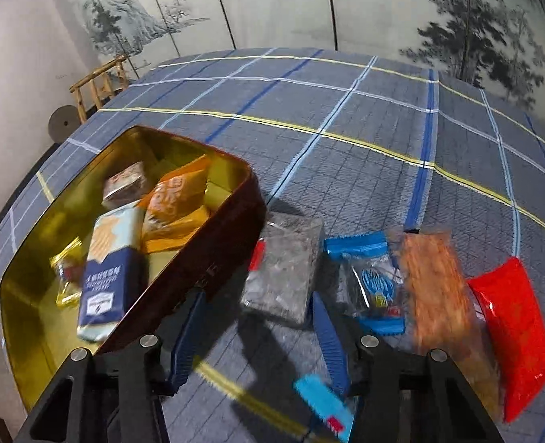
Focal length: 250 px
depth from camera for the blue-ended packet at (373, 281)
In millimeters, please. Leave out the unit.
120
Say which is more distant from the camera: the counter at (336, 117) or the tin at (193, 274).
counter
Can you tell if the small blue wrapper at (324, 406) is closer to the camera than the orange-brown packet at (438, 290)? True or false?
true
So how far away from us is pixel (401, 114) in this picture (millimeters)? Leave out the unit.
231
Verify: pixel (101, 56) has smaller depth from the camera than pixel (296, 110). True or false?
false
